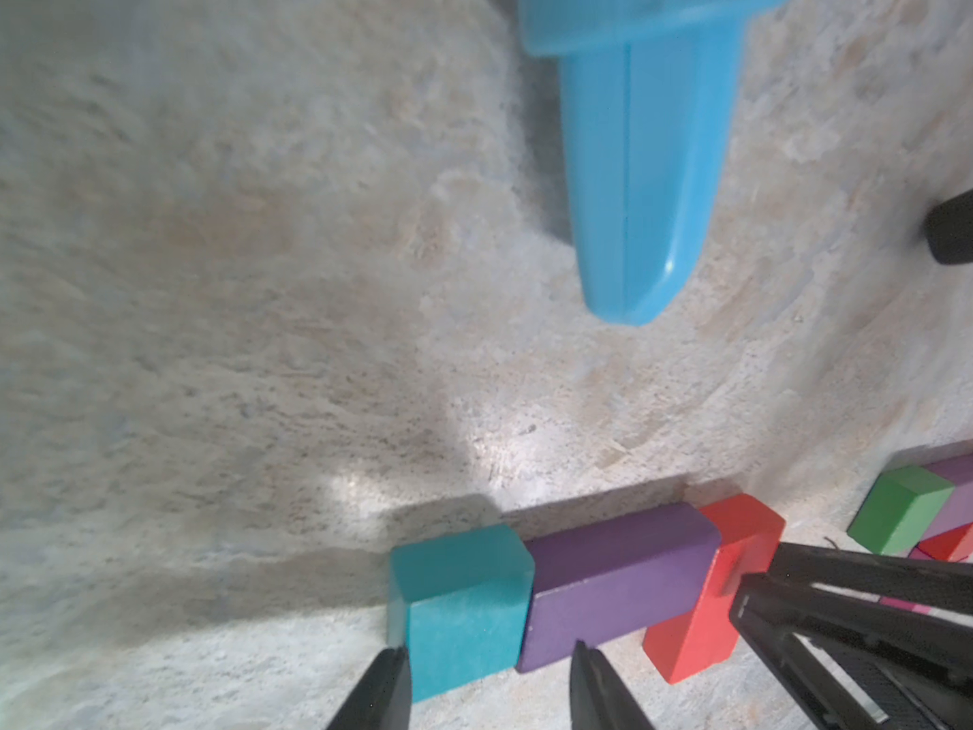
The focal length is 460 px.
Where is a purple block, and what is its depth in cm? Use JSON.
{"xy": [617, 571], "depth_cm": 11.0}
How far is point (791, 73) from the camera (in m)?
0.087
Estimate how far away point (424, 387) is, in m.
0.084
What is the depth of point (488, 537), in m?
0.103
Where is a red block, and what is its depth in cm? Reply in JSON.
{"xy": [690, 643], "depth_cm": 14.4}
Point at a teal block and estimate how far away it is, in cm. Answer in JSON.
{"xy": [463, 577], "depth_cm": 9.3}
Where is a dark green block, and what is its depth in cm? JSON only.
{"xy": [908, 495], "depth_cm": 17.8}
